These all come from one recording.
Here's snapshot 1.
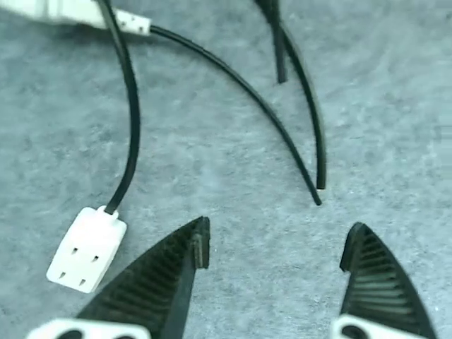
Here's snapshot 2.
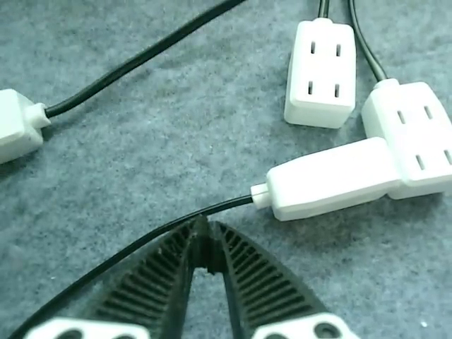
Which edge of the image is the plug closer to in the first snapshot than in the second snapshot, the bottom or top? Bottom.
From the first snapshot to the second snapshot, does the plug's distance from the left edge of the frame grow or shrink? Grow.
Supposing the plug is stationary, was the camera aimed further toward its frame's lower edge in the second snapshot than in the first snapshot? Yes.
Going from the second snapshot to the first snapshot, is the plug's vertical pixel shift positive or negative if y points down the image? Positive.
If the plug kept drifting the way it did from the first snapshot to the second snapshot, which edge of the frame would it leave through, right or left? Right.
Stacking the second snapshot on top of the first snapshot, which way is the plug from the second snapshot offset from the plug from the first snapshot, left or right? Right.
